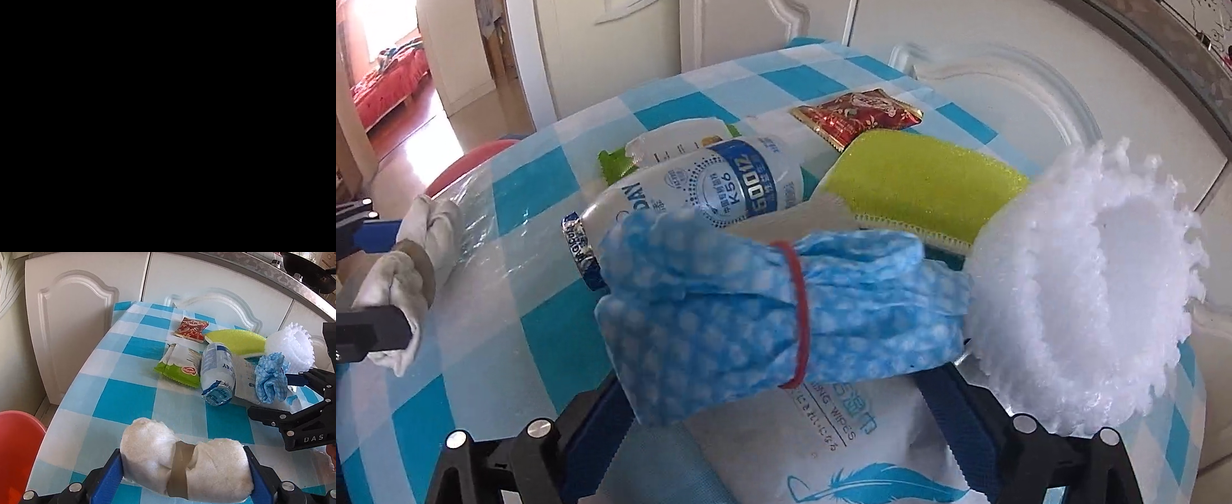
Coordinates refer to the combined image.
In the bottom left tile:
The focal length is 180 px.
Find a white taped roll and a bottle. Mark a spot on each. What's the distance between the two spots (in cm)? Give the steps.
White taped roll: at (184, 467), depth ≈ 9.6 cm
Bottle: at (215, 371), depth ≈ 19.3 cm
Difference in the image plane ≈ 7.9 cm
Depth difference = 19.3 − 9.6 = 9.7 cm
Distance = √(difference in the image plane² + depth difference²) = √(7.9² + 9.7²) = 12.5 cm
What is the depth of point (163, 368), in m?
0.208
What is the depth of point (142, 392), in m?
0.191
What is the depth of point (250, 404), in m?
0.226
